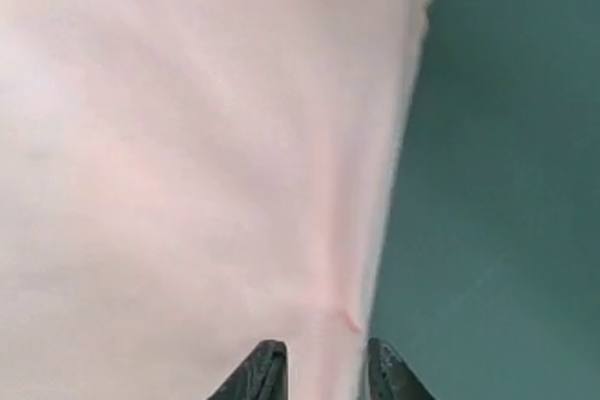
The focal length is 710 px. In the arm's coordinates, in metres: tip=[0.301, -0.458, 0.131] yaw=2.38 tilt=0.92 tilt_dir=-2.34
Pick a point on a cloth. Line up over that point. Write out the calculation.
Cloth: at (68, 108)
Spot straight below the gripper: (324, 335)
Error right in the picture ≈ -0.079 m
Error up in the picture ≈ 0.071 m
Picture right, in the arm's axes = (cos(yaw), sin(yaw)) = (cos(2.38), sin(2.38)) = (-0.724, 0.690)
Picture up, in the arm's axes = (-sin(yaw), cos(yaw)) = (-0.690, -0.724)
Move = error right × picture right + error up × picture up = -0.079 × (-0.724, 0.690) + 0.071 × (-0.690, -0.724) = (0.008, -0.106) m
New position = tip + move = (0.301, -0.458) + (0.008, -0.106) = (0.309, -0.564) m
Length of the move = √(0.008² + (-0.106)²) = 0.106 m
Lined up before the move (within 0.02 m)? 0.106 ≥ 0.02, so no
